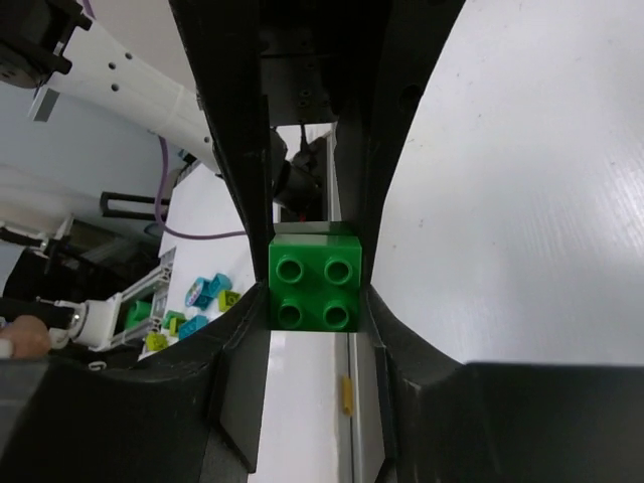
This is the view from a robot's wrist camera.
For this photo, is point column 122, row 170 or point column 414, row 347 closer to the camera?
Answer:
Point column 414, row 347.
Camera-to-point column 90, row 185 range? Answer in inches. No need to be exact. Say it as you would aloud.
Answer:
Ninety-one inches.
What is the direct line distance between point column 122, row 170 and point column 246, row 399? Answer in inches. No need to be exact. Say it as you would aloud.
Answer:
One hundred four inches.
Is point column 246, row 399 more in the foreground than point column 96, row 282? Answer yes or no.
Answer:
Yes.
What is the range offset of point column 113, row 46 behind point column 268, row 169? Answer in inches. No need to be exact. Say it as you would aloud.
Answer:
Nine inches.
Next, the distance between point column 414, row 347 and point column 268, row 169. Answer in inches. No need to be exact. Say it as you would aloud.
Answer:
Three inches.
